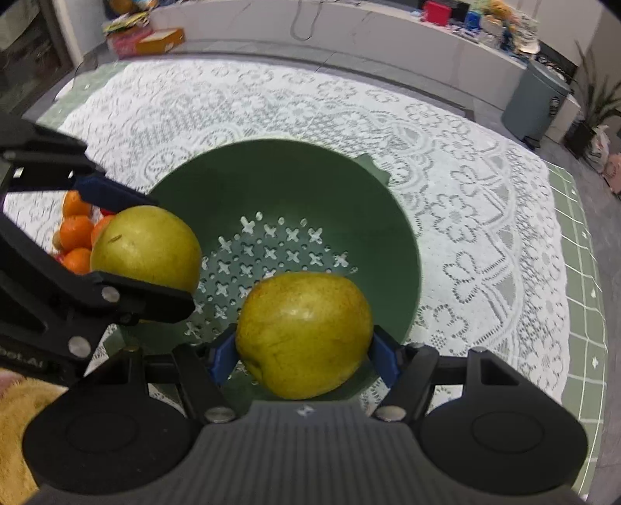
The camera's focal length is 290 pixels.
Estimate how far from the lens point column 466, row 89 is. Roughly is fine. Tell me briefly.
It's roughly 121 cm from the lens.
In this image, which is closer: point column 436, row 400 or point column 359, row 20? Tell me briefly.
The nearer one is point column 436, row 400.
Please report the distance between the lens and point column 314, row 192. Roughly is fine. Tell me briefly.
24 cm.
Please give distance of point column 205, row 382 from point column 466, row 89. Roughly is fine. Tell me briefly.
It's about 175 cm.
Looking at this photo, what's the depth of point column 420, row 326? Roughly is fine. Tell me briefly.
23 cm, roughly.
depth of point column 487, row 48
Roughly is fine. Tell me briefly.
About 97 cm from the camera.
